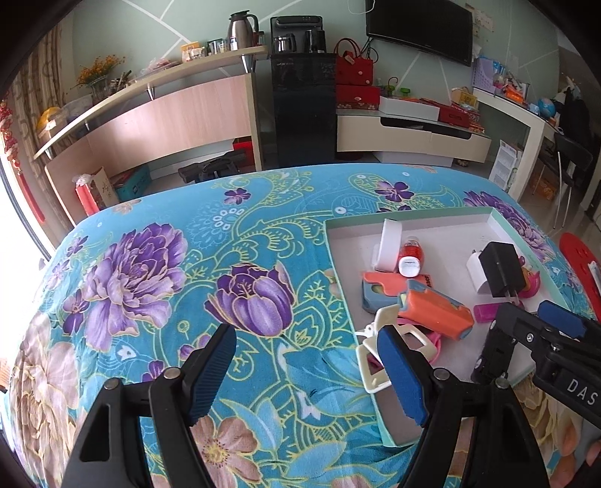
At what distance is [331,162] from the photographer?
48.27 inches

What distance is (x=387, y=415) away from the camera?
14.0 cm

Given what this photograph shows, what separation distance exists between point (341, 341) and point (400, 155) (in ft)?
4.926

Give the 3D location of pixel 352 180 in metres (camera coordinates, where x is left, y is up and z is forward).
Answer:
(-0.078, 0.136, 0.351)

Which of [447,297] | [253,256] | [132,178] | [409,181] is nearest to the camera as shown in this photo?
[447,297]

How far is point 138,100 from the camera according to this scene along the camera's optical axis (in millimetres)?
919

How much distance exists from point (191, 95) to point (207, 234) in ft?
3.985

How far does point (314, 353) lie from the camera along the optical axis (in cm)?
18.3

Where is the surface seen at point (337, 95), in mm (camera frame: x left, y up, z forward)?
(-192, 1004, 1087)

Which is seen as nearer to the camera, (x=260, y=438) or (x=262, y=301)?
(x=260, y=438)

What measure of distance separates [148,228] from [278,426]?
33.1 cm

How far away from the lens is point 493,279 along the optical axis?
0.173m

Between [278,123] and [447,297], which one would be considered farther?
[278,123]

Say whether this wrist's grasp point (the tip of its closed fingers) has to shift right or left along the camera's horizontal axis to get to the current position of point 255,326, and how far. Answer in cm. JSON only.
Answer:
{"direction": "left", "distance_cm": 4.5}

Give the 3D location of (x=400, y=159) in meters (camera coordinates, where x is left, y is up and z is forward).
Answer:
(-0.642, 0.706, 1.341)

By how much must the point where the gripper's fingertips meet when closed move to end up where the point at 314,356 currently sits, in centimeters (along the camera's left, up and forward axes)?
(-0.9, -4.1, 5.1)

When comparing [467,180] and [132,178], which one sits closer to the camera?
[467,180]

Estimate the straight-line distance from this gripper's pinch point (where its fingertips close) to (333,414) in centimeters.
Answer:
8.2

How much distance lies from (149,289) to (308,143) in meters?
1.149

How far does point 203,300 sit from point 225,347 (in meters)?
0.143

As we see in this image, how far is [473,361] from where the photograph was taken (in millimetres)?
157

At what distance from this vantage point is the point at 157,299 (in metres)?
0.219

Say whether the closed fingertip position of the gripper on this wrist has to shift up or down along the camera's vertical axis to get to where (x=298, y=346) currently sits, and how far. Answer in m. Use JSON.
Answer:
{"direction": "down", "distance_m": 0.035}

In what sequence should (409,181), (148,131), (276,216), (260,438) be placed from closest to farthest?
(260,438)
(276,216)
(409,181)
(148,131)

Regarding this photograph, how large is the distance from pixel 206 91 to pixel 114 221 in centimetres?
107.2

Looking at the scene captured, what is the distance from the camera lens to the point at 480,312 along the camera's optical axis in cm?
18.0

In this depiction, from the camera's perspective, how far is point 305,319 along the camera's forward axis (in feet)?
0.678
